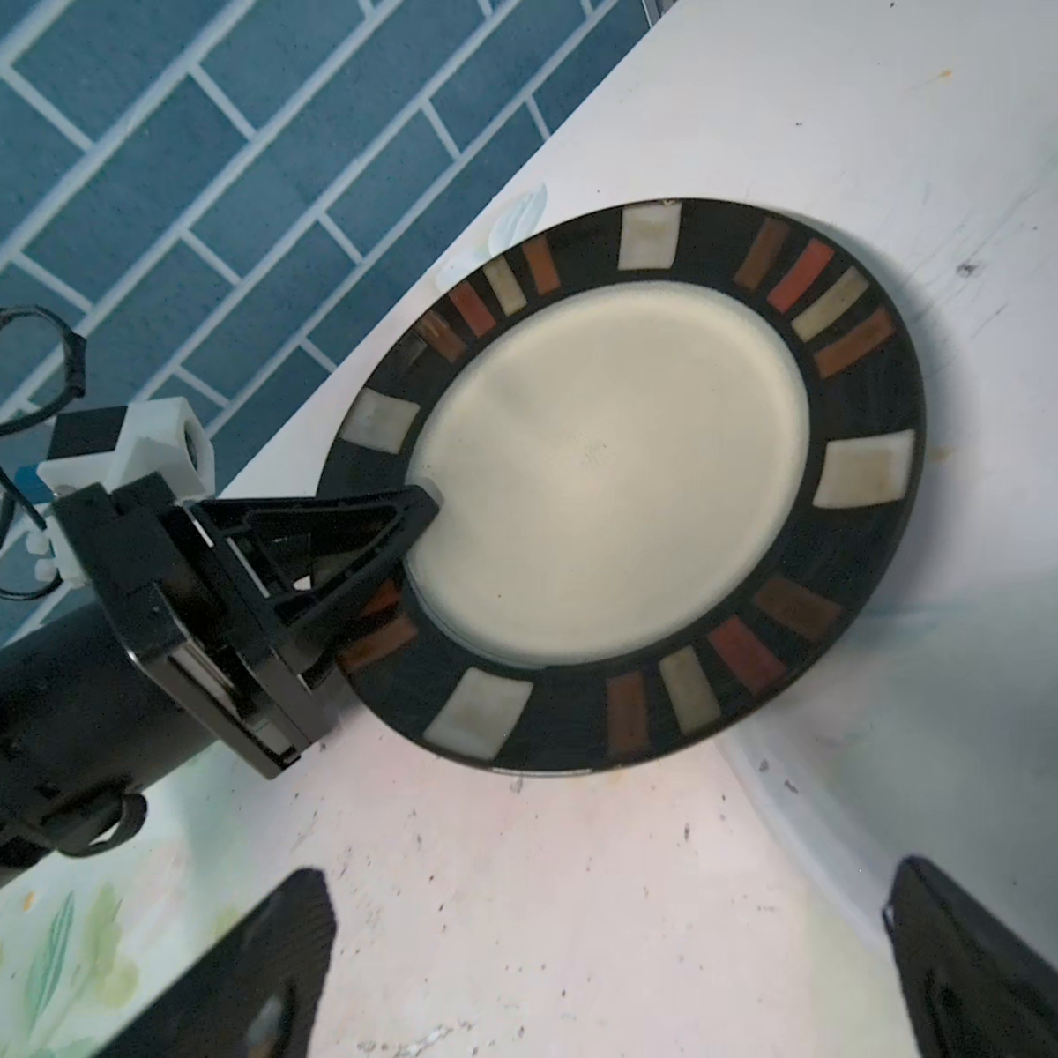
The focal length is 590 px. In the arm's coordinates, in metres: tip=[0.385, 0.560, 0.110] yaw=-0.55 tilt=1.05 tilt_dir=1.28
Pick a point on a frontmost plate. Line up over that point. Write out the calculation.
Frontmost plate: pixel (618, 711)
Going straight down, the gripper lands at: (729, 905)
Offset right in the image: about -0.022 m
Offset up in the image: about 0.047 m
Image right, in the arm's axes = (cos(yaw), sin(yaw)) = (cos(-0.55), sin(-0.55)) = (0.853, -0.523)
Image up, in the arm's axes = (-sin(yaw), cos(yaw)) = (0.523, 0.853)
Move = offset right * image right + offset up * image up = -0.022 * (0.853, -0.523) + 0.047 * (0.523, 0.853) = (0.006, 0.052) m
New position = tip + move = (0.385, 0.560) + (0.006, 0.052) = (0.391, 0.612) m
Distance to move = sqrt(0.006^2 + 0.052^2) = 0.052 m
Lined up already (within 0.02 m)? 0.052 >= 0.02, so no
